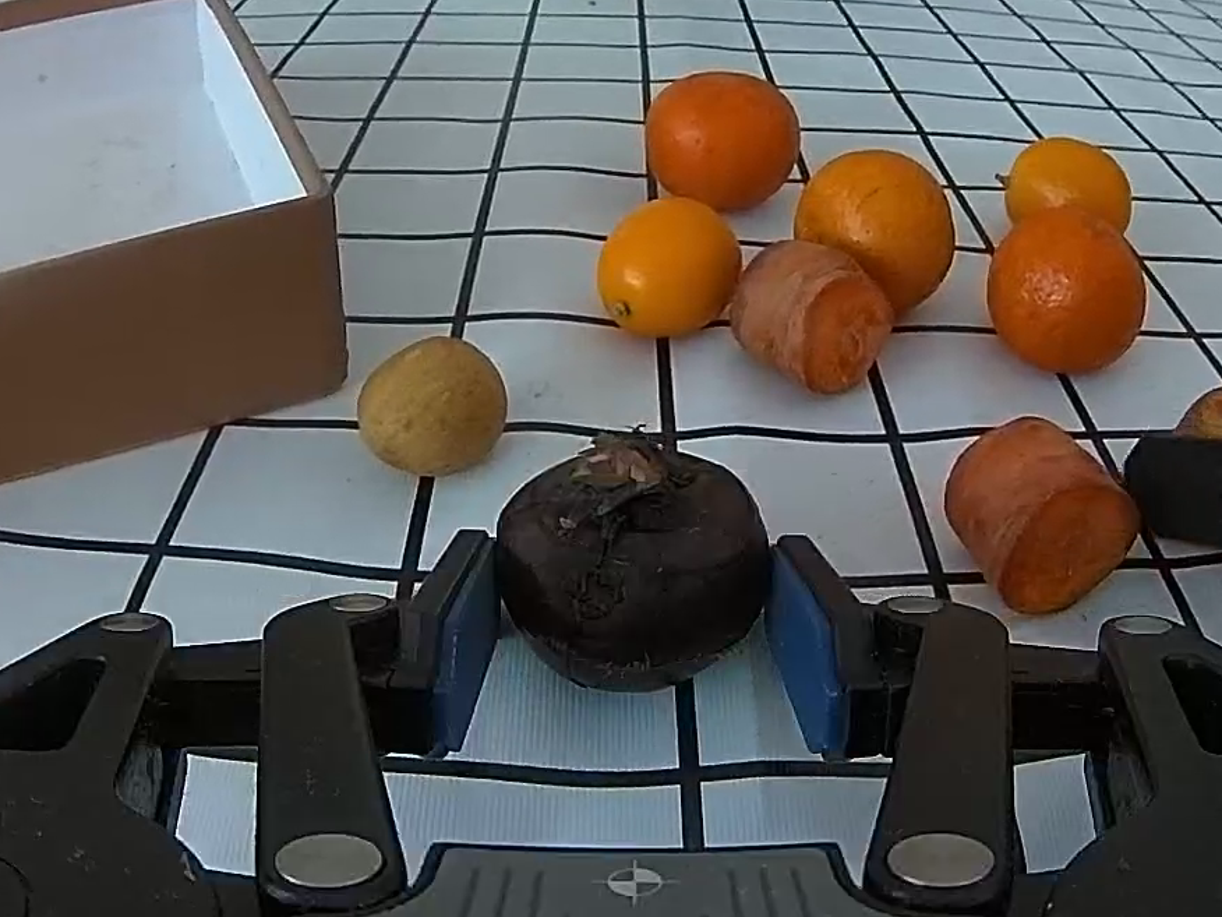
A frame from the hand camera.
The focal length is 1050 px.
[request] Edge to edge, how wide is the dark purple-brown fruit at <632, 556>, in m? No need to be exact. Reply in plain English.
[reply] The real-world width of the dark purple-brown fruit at <632, 556> is close to 0.04 meters.
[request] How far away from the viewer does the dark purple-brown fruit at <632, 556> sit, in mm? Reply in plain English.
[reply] The dark purple-brown fruit at <632, 556> is at a depth of 136 millimeters.
